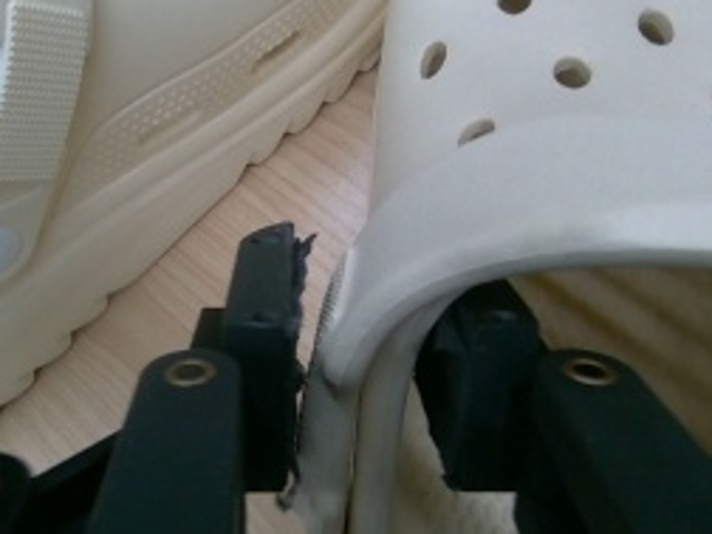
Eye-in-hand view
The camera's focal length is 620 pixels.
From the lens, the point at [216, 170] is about 17.8 centimeters away.
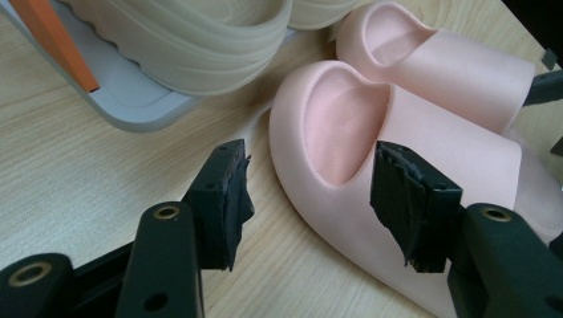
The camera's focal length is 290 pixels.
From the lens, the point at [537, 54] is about 41.6 centimeters away.
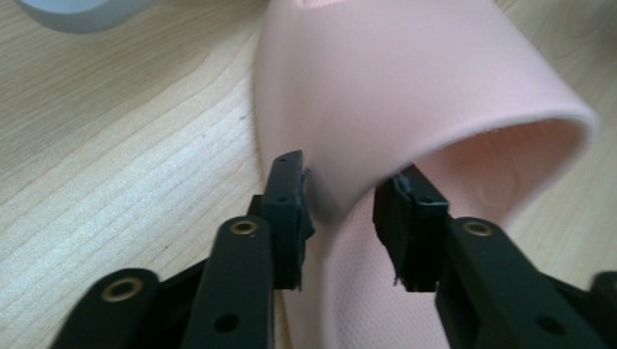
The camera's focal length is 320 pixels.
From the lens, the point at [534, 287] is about 5.5 centimeters away.
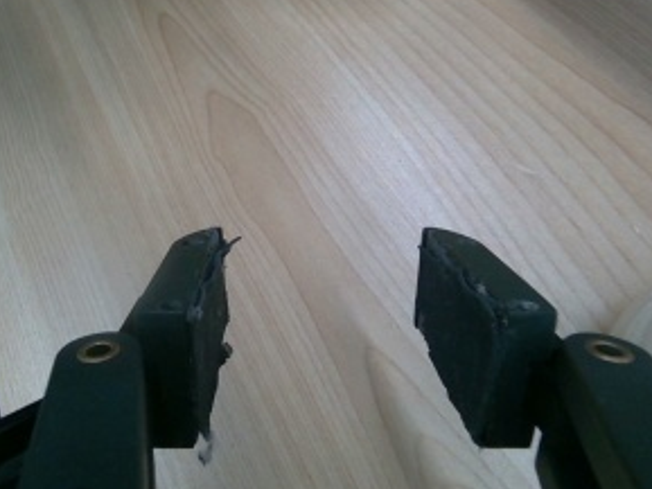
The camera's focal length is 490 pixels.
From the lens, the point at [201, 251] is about 9.0 centimeters away.
